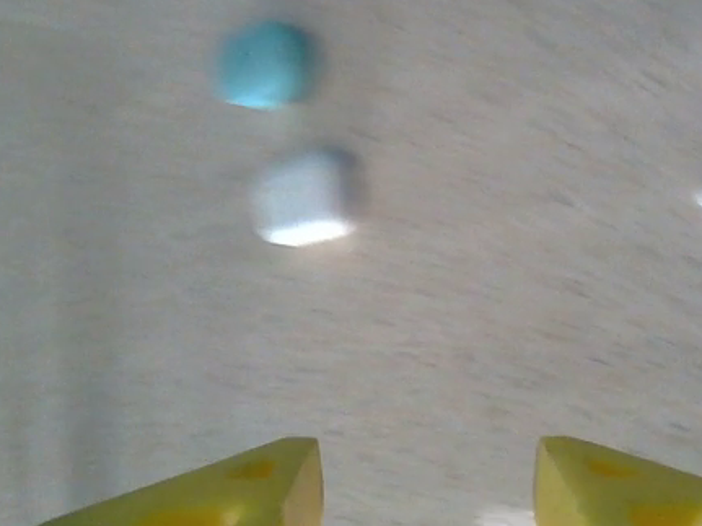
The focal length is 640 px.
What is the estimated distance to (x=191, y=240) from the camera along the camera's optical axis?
0.427 meters

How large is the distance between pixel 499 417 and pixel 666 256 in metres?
0.105

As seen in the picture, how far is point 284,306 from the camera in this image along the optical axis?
37.3 cm

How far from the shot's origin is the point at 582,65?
0.247 metres

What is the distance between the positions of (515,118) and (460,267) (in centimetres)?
7.3

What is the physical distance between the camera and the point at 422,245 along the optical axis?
1.005 ft

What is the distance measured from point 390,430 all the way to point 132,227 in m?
0.251

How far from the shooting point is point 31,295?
0.584 m

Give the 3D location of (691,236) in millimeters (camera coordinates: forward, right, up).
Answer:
(225, 127, 10)

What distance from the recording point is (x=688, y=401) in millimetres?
231

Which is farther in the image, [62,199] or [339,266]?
[62,199]

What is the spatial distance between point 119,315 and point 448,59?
323mm

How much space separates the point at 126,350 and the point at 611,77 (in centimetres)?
39.0

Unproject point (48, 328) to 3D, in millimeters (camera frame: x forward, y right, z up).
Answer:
(567, -254, -54)

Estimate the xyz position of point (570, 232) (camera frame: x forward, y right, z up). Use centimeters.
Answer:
(25.6, 9.1, 1.3)

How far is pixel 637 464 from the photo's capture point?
0.253ft

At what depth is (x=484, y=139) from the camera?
0.916ft

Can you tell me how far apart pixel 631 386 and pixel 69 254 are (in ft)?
1.463

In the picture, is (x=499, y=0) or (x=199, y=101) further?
(x=199, y=101)

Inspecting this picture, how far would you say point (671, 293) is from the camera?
0.232 metres

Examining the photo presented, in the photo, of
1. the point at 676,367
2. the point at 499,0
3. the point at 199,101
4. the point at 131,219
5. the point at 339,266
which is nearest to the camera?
the point at 676,367

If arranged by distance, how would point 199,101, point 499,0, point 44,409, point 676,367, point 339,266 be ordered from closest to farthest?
point 676,367, point 499,0, point 339,266, point 199,101, point 44,409

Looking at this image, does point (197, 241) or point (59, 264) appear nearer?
point (197, 241)
